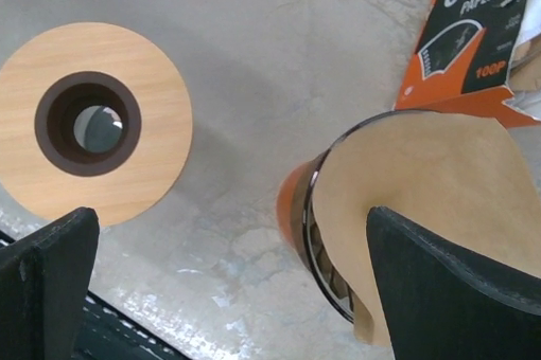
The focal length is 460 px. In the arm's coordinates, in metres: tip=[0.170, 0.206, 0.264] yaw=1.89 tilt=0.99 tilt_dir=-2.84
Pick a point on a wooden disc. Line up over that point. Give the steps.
Wooden disc: at (88, 65)
Where the gripper would land: (227, 212)
Offset right in the image: about -0.081 m
Offset up in the image: about 0.085 m
Image right, in the arm's axes = (cos(yaw), sin(yaw)) = (cos(1.89), sin(1.89)) = (-0.314, 0.949)
Image up, in the arm's axes = (-sin(yaw), cos(yaw)) = (-0.949, -0.314)
Move = offset right * image right + offset up * image up = -0.081 * (-0.314, 0.949) + 0.085 * (-0.949, -0.314) = (-0.055, -0.104) m
Goal = tip + move = (0.170, 0.206) + (-0.055, -0.104) = (0.115, 0.102) m
Distance to move = sqrt((-0.055)^2 + (-0.104)^2) = 0.118 m
Lined up before moving (within 0.02 m)? 0.118 >= 0.02, so no
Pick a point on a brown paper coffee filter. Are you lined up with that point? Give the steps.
Brown paper coffee filter: at (432, 165)
Where the gripper would land: (227, 212)
Offset right in the image: about 0.100 m
Offset up in the image: about 0.023 m
Image right, in the arm's axes = (cos(yaw), sin(yaw)) = (cos(1.89), sin(1.89)) = (-0.314, 0.949)
Image up, in the arm's axes = (-sin(yaw), cos(yaw)) = (-0.949, -0.314)
Move = offset right * image right + offset up * image up = 0.100 * (-0.314, 0.949) + 0.023 * (-0.949, -0.314) = (-0.053, 0.088) m
Goal = tip + move = (0.170, 0.206) + (-0.053, 0.088) = (0.117, 0.294) m
Distance to move = sqrt((-0.053)^2 + 0.088^2) = 0.103 m
Lined up (within 0.02 m)? 0.103 >= 0.02, so no
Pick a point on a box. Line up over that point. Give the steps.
Box: at (507, 57)
Where the gripper would land: (227, 212)
Offset right in the image: about 0.175 m
Offset up in the image: about 0.096 m
Image right, in the arm's axes = (cos(yaw), sin(yaw)) = (cos(1.89), sin(1.89)) = (-0.314, 0.949)
Image up, in the arm's axes = (-sin(yaw), cos(yaw)) = (-0.949, -0.314)
Move = offset right * image right + offset up * image up = 0.175 * (-0.314, 0.949) + 0.096 * (-0.949, -0.314) = (-0.146, 0.136) m
Goal = tip + move = (0.170, 0.206) + (-0.146, 0.136) = (0.024, 0.342) m
Distance to move = sqrt((-0.146)^2 + 0.136^2) = 0.200 m
Lined up before moving (within 0.02 m)? 0.200 >= 0.02, so no
